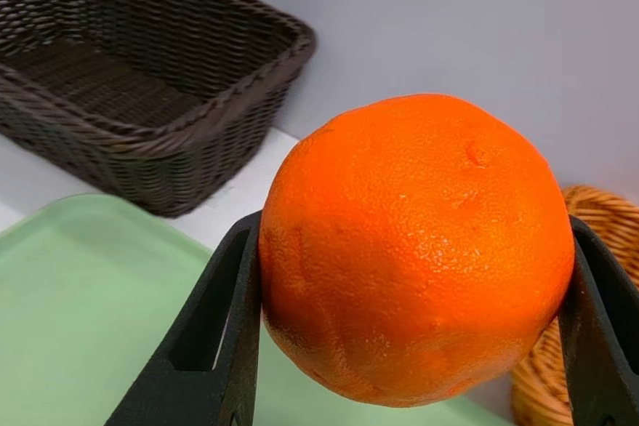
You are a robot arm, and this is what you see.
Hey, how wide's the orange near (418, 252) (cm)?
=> 6.5
